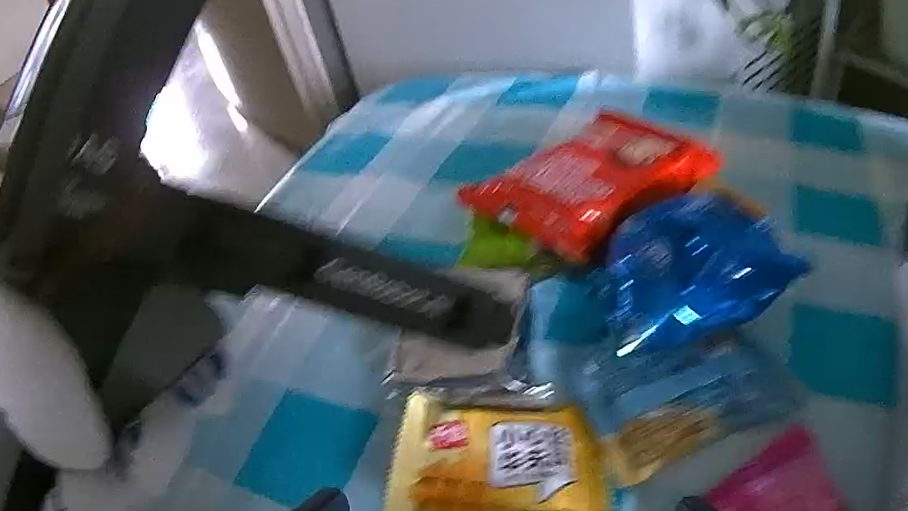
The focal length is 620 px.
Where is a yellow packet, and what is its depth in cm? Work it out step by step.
Position in the image: (491, 479)
Endpoints: (391, 470), (603, 482)
Apparent size = sqrt((603 - 391)**2 + (482 - 470)**2) = 212 px
Actual size ~ 8.2 cm
Depth = focal length * actual size / apparent size = 620 * 8.2 / 212 = 24.0 cm
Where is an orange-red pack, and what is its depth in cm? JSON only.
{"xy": [570, 193], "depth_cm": 28.4}
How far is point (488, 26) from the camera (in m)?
0.530
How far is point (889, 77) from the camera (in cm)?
52.5
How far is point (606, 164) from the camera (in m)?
0.293
